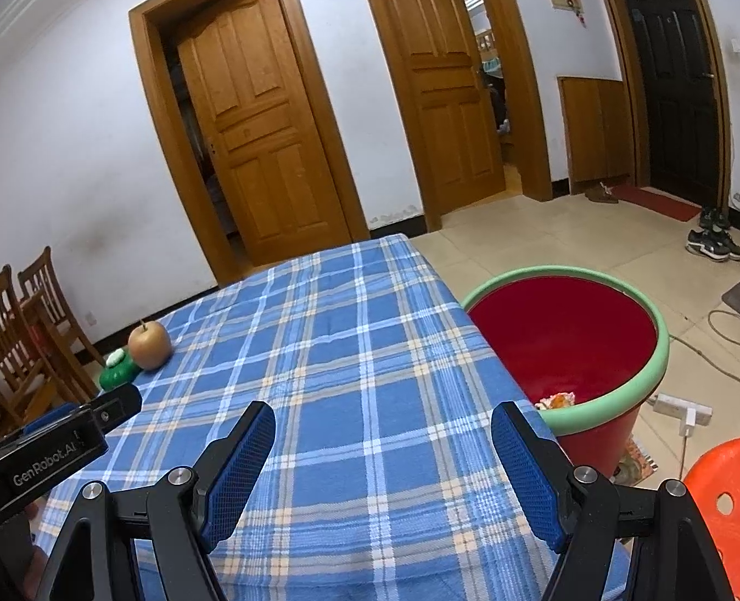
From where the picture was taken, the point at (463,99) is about 205 centimeters away.
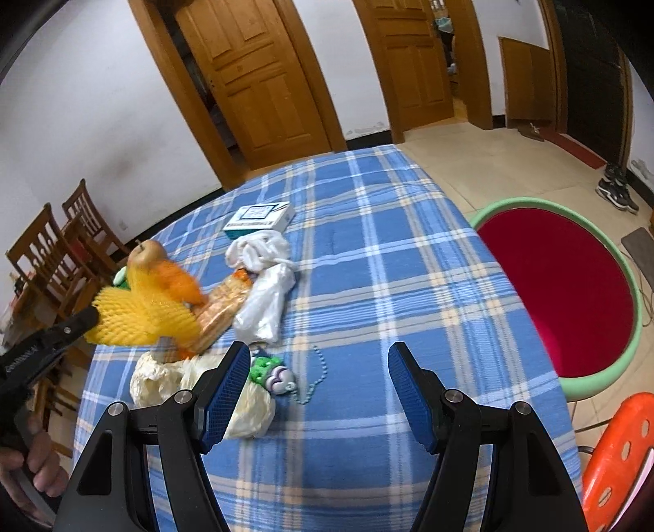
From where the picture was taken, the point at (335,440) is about 14 centimeters away.
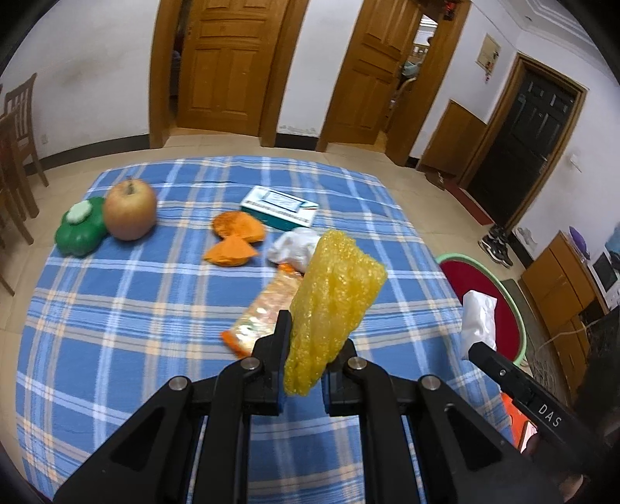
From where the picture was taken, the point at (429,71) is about 146 centimeters away.
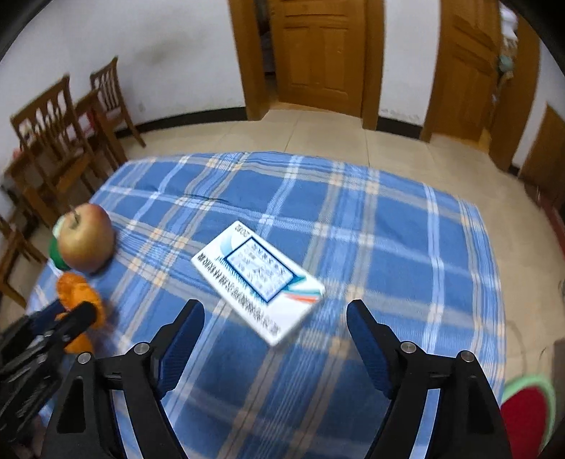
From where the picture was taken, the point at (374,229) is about 17 centimeters away.
